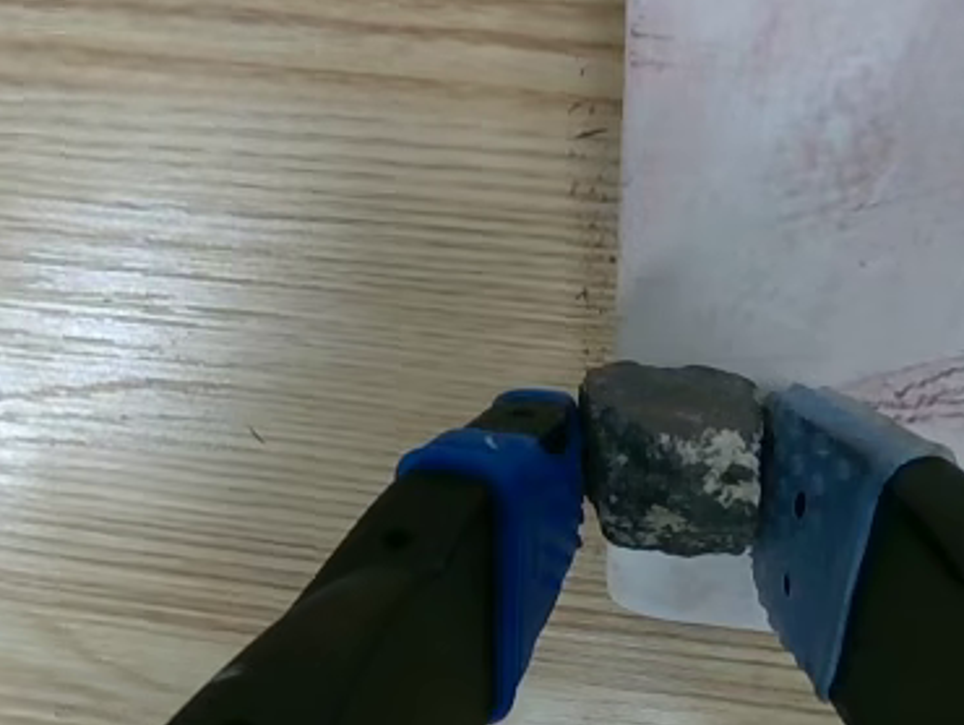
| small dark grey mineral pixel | (676, 460) |
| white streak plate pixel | (957, 100) |
